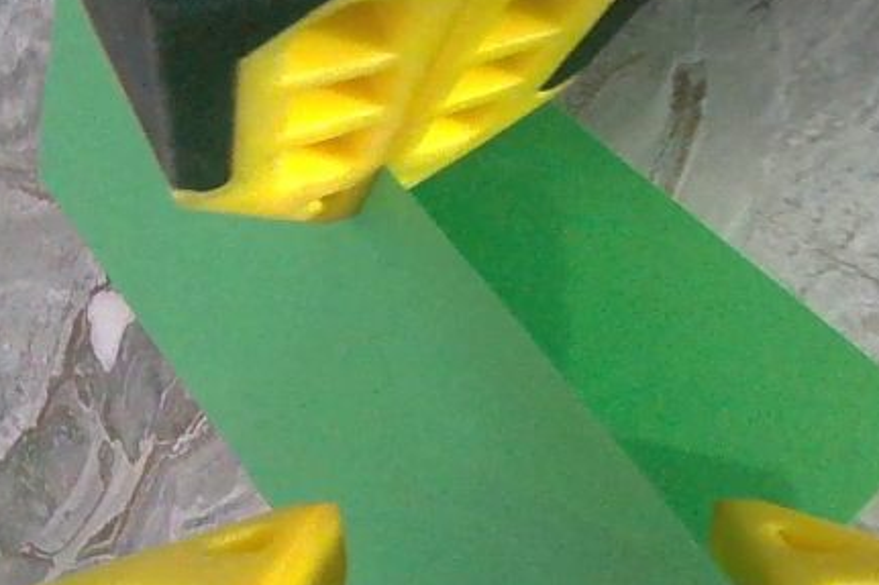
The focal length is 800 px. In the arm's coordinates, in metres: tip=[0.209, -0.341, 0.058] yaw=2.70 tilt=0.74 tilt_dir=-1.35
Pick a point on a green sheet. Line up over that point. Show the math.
Green sheet: pixel (735, 398)
Where the gripper would land: (645, 493)
Offset right in the picture: about 0.017 m
Offset up in the picture: about 0.017 m
Picture right, in the arm's axes = (cos(yaw), sin(yaw)) = (cos(2.70), sin(2.70)) = (-0.904, 0.427)
Picture up, in the arm's axes = (-sin(yaw), cos(yaw)) = (-0.427, -0.904)
Move = offset right * picture right + offset up * picture up = 0.017 * (-0.904, 0.427) + 0.017 * (-0.427, -0.904) = (-0.023, -0.008) m
New position = tip + move = (0.209, -0.341) + (-0.023, -0.008) = (0.186, -0.349) m
Length of the move = sqrt((-0.023)^2 + (-0.008)^2) = 0.024 m
Lined up to begin with (within 0.02 m)? 0.024 >= 0.02, so no
